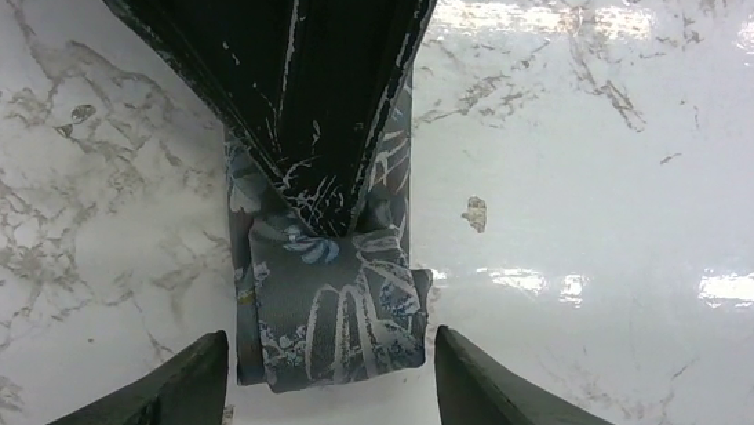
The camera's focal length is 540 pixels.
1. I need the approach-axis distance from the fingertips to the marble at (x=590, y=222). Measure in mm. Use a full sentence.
The remaining forward travel before the fingers are even with the marble at (x=590, y=222) is 40 mm.
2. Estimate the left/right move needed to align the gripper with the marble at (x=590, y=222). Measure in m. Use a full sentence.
I need to move sideways to line up with the marble at (x=590, y=222), and the move is 0.08 m right.
